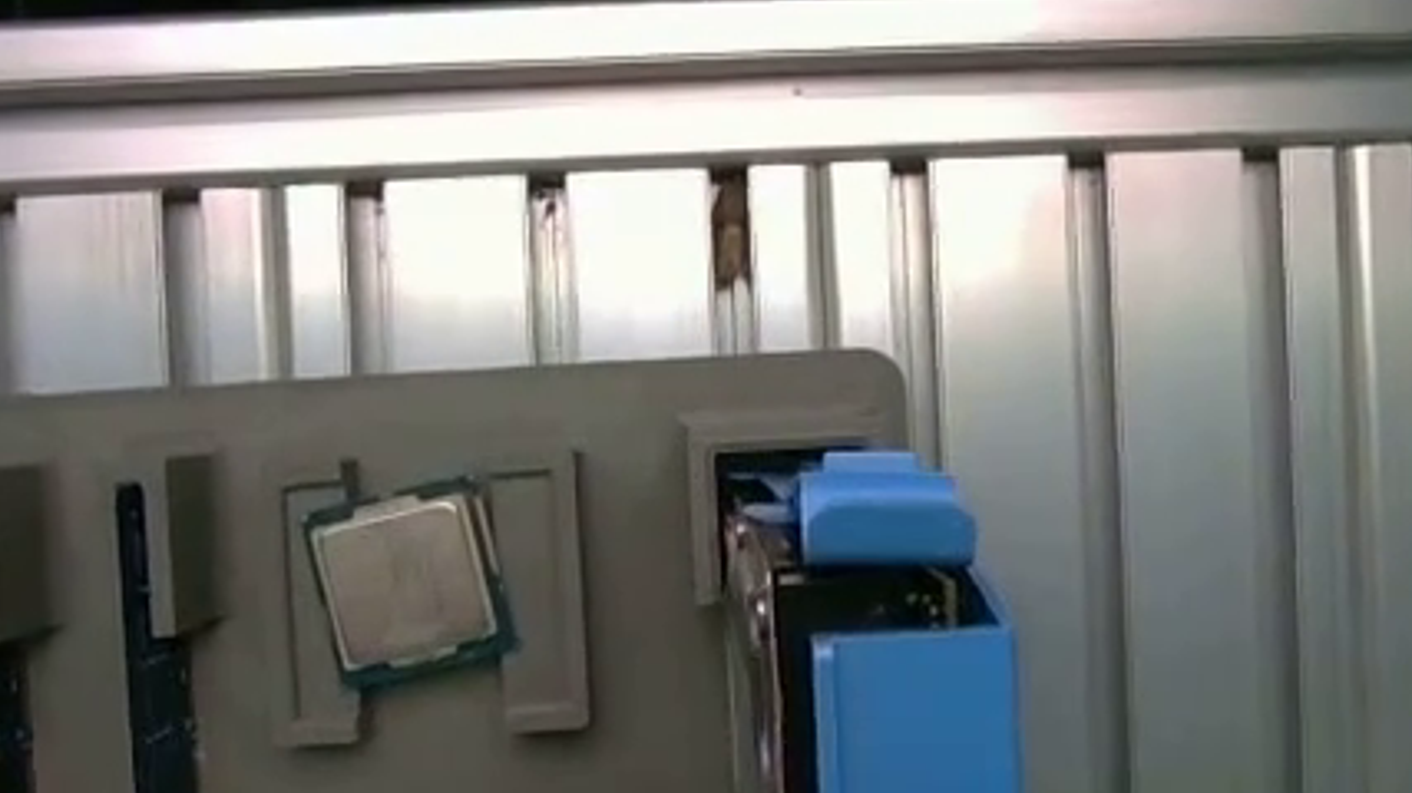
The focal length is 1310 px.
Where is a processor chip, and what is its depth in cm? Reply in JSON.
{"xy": [411, 583], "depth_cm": 26.4}
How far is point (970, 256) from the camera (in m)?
0.289
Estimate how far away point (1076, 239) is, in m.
0.292
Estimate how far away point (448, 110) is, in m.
0.284
